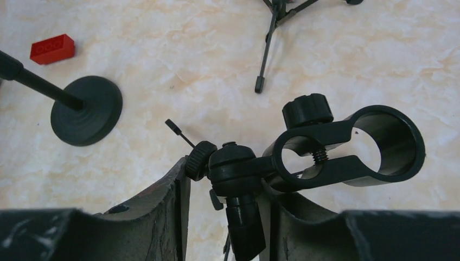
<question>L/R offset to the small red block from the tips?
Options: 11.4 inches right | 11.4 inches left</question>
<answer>11.4 inches left</answer>
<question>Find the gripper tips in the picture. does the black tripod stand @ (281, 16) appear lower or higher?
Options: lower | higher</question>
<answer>higher</answer>
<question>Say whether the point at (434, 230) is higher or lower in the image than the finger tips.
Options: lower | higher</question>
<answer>lower</answer>
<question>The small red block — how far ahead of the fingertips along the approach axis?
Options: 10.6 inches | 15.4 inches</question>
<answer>10.6 inches</answer>
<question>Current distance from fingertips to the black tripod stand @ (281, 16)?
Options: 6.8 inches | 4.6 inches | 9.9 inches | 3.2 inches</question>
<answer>9.9 inches</answer>
